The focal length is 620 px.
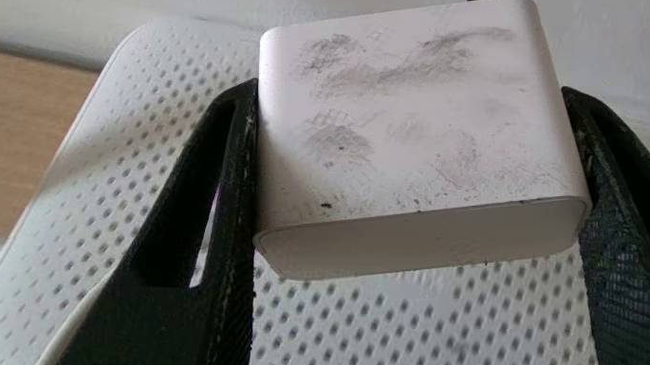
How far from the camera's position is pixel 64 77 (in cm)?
24.3

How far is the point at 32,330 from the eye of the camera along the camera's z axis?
16.6 cm

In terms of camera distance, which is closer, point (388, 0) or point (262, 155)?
point (262, 155)

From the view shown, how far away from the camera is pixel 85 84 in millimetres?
241

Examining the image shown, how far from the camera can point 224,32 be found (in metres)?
0.211

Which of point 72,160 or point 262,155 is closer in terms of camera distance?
point 262,155

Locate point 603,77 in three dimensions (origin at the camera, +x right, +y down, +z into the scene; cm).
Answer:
(8.5, -3.2, 18.1)

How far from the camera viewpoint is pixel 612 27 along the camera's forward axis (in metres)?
0.164

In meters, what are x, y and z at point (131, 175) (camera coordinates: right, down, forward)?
(-0.059, -0.002, 0.191)

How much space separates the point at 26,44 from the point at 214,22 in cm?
9.2

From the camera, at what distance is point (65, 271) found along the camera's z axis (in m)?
0.175

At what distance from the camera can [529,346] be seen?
176mm

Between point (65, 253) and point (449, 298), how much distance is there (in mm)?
110

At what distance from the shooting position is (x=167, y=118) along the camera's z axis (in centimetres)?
19.9

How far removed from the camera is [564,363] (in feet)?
0.567

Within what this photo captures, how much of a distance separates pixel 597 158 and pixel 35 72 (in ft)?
0.715

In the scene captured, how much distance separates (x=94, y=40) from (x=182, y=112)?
6.9 cm

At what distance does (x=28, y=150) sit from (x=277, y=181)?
0.509ft

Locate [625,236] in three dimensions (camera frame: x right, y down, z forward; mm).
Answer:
(45, 8, 91)

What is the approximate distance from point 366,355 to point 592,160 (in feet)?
0.306
